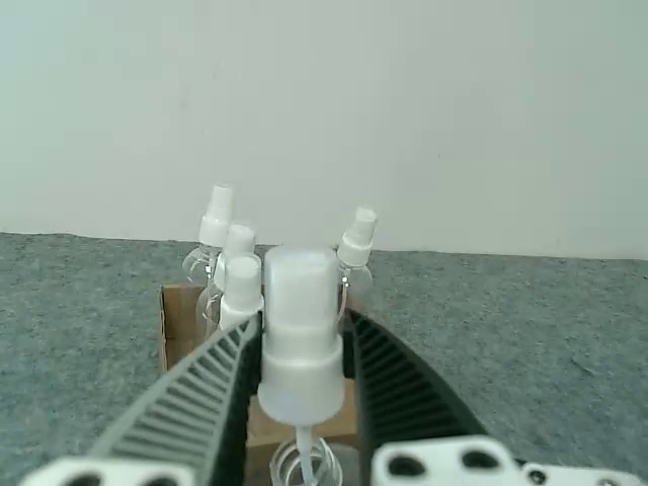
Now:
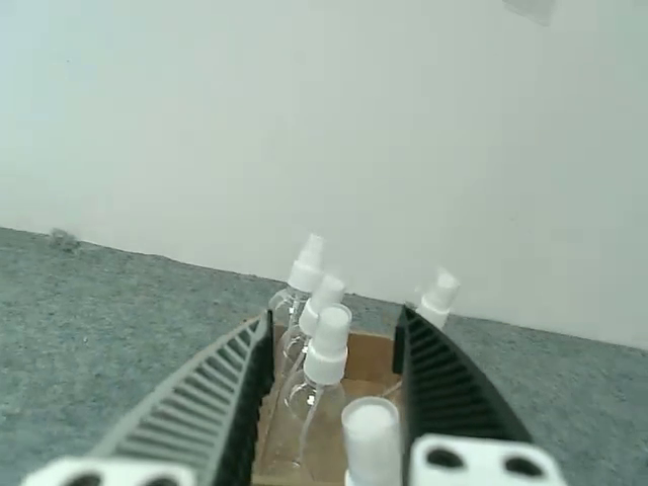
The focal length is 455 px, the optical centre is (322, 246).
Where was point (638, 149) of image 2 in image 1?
[542, 63]
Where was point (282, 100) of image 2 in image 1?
[174, 45]
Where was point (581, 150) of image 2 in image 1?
[488, 70]
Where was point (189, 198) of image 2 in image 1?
[89, 167]
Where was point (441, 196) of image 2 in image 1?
[359, 134]
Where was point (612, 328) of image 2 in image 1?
[533, 242]
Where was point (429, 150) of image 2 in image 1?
[340, 86]
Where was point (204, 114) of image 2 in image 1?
[86, 70]
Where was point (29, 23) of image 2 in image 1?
out of view
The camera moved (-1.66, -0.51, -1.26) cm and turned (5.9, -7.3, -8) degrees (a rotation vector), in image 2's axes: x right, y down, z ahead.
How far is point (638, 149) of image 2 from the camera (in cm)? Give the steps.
Same point in image 1: (542, 63)
Lens distortion: small
Corrected for the turn = (542, 63) rotated by (-5.9, 7.3, 8) degrees = (631, 141)
Disparity in y = 141 - 149 = -8 px, too small to triangulate
Depth ≈ 47.9 cm
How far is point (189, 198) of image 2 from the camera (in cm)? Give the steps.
Same point in image 1: (89, 167)
Lens distortion: small
Corrected for the turn = (89, 167) rotated by (-5.9, 7.3, 8) degrees = (170, 192)
Disparity in x = 170 - 189 = -19 px
Pixels from centre = 170 - 322 = -152 px
Depth = (focal length * move right - pixels from centre * move ahead) / disparity = (455 * (-1.66) - (-152) * (-1.26)) / (-19) = (-755.3 - 191.52) / (-19) = -946.82 / (-19) = 49.8 cm
